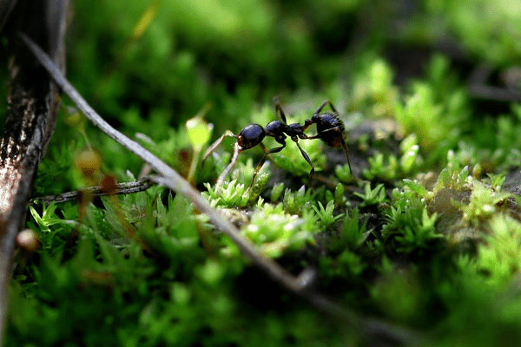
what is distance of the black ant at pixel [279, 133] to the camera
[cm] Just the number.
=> 3.2
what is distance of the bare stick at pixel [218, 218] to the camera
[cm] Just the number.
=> 2.5
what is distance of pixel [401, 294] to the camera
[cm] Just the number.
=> 2.4
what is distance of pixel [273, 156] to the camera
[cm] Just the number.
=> 3.2
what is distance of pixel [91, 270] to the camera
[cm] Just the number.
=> 2.5
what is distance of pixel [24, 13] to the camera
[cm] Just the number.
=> 3.3
